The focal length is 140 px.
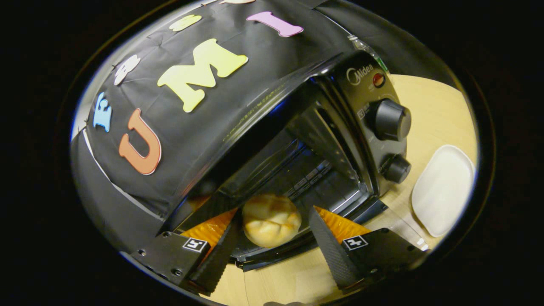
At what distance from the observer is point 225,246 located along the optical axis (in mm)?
77

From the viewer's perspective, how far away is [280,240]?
0.11 meters

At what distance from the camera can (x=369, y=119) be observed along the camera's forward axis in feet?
0.23

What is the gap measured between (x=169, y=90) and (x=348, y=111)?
2.088 ft

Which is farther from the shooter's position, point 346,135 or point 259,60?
point 259,60

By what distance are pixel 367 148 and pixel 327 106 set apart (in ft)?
0.17

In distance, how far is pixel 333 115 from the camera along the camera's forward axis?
0.07m

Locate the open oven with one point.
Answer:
(322, 170)

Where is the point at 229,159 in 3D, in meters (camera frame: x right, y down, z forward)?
(-0.022, 0.002, 0.066)

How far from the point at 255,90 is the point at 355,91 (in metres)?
0.46

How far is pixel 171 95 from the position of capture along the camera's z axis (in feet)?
1.27

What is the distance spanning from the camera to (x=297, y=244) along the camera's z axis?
15.6cm

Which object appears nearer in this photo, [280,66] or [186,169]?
[280,66]

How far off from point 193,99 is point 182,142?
7.89 inches

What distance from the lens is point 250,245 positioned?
0.590 feet

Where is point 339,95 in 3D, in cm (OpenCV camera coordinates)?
(3.7, -3.8, 6.2)

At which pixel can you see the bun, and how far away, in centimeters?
(270, 219), 11.8 centimeters

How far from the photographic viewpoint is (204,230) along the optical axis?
0.284 feet

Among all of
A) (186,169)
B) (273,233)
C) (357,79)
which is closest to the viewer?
(357,79)
